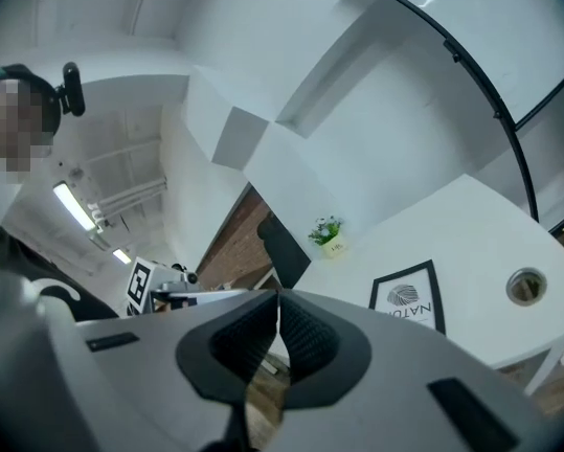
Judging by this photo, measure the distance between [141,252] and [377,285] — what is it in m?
6.306

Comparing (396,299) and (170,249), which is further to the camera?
(170,249)

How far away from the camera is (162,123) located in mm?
1636

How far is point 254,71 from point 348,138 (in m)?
0.643

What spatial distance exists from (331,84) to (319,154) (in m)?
0.386

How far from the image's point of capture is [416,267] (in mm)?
291

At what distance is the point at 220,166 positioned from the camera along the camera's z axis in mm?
1274

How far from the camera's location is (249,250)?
6.190 ft

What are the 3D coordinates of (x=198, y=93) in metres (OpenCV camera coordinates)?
(-0.516, -0.800, 0.712)

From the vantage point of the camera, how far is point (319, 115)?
2.390ft

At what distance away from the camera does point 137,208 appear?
2825 mm

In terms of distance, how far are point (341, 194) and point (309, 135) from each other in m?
0.387

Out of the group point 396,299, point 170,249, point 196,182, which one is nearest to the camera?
point 396,299

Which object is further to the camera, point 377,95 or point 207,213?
point 207,213

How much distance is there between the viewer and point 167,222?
11.405 feet

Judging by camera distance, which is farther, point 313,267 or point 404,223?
point 313,267

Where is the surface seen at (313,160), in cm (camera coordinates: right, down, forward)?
(16.4, -34.1, 77.4)

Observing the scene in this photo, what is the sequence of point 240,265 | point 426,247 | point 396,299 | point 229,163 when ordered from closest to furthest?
point 396,299 < point 426,247 < point 229,163 < point 240,265

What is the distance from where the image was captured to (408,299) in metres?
0.248

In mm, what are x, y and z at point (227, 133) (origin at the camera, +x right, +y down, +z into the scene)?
(-297, -500, 751)

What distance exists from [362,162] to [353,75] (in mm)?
444

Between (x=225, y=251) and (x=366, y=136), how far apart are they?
89.57 inches

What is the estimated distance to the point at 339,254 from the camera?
2.243 ft
